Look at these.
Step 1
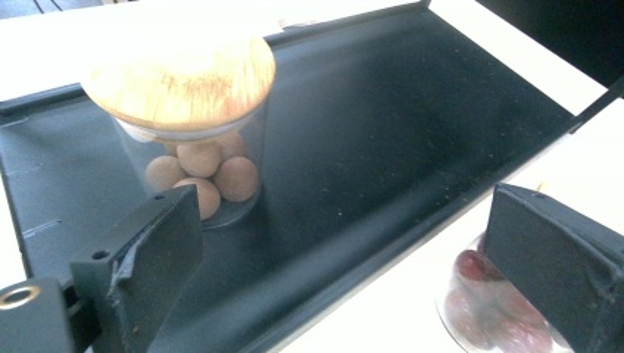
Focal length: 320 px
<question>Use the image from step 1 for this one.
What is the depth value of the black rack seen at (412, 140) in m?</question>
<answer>0.237</answer>
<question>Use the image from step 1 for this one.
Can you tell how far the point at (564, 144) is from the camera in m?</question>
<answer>0.276</answer>
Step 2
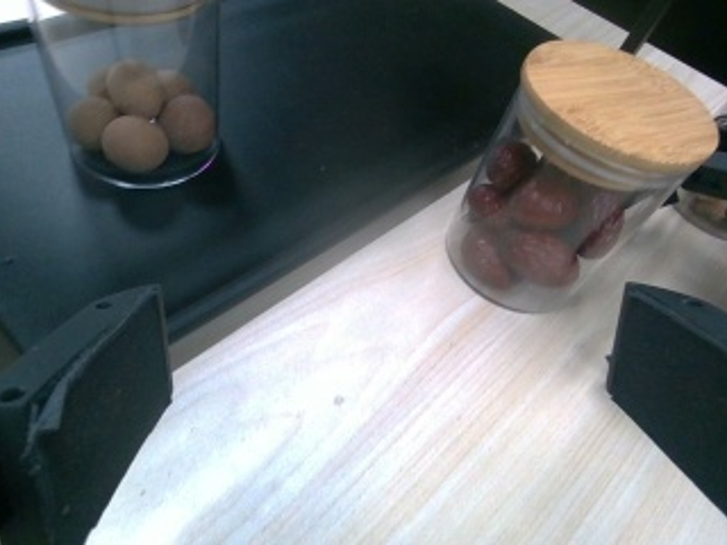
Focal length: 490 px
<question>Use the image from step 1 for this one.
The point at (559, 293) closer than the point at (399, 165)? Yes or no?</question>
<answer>yes</answer>
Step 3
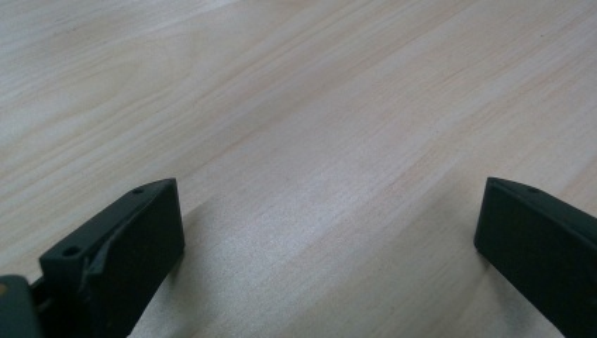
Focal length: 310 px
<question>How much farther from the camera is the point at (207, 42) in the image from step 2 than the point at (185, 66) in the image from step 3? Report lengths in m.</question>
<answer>0.041</answer>
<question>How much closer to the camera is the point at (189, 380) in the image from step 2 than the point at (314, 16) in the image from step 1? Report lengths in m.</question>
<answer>0.164</answer>
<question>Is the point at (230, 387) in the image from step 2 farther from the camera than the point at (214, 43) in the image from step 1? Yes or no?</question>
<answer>yes</answer>
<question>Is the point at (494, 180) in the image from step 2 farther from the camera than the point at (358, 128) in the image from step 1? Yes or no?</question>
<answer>no</answer>
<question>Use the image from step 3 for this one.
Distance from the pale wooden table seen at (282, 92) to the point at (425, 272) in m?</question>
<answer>0.086</answer>
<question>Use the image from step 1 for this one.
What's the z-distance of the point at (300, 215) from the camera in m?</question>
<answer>0.187</answer>
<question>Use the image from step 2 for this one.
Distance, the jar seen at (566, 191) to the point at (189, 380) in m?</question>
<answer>0.145</answer>
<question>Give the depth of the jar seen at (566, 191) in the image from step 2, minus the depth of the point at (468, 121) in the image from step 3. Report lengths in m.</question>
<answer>0.049</answer>
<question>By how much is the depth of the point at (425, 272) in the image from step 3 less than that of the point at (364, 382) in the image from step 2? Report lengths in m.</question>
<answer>0.086</answer>
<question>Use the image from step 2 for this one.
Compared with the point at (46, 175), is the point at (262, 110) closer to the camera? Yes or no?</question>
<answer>no</answer>
